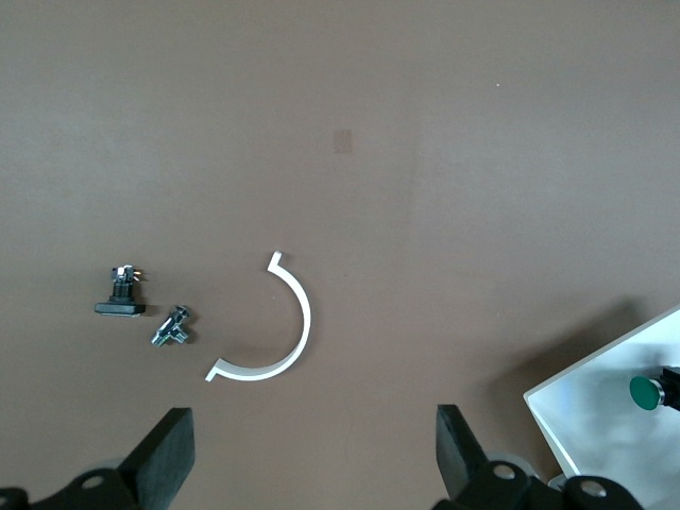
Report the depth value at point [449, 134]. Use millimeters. Approx. 538mm.
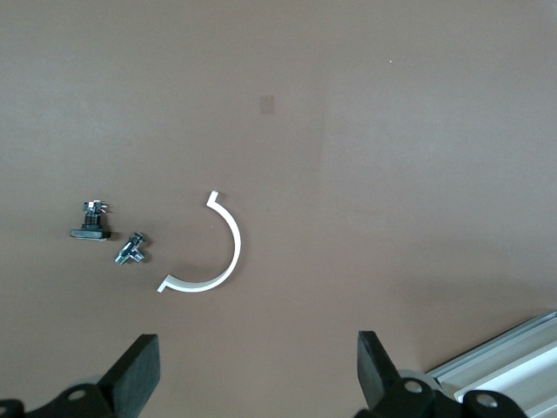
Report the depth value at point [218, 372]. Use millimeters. Approx. 616mm.
